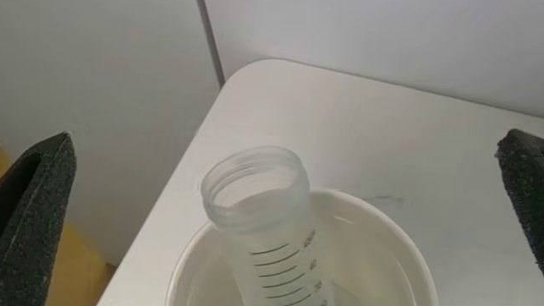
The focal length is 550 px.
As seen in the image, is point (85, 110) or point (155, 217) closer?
point (155, 217)

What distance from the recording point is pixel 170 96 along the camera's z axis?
462mm

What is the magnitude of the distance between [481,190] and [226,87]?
0.534 feet

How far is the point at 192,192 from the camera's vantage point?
1.049ft

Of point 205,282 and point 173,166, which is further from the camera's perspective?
point 173,166

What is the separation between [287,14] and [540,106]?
148 millimetres

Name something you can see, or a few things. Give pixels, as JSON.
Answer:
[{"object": "emptied graduated tube", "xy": [279, 279]}]

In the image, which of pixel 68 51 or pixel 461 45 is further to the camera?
pixel 68 51

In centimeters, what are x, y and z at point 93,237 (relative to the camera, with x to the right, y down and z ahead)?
(-34.3, 16.3, 102.8)

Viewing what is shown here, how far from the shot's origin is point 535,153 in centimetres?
11.4

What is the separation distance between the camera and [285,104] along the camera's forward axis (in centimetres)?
33.3

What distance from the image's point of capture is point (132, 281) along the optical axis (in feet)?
0.943

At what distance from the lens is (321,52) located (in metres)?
0.335

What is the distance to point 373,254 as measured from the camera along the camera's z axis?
0.179 m

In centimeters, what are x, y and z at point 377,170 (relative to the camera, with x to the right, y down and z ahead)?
(5.9, 1.0, 30.9)

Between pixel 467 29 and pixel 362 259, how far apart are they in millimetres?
152

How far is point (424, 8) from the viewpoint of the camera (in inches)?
10.97

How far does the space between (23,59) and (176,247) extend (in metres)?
0.326
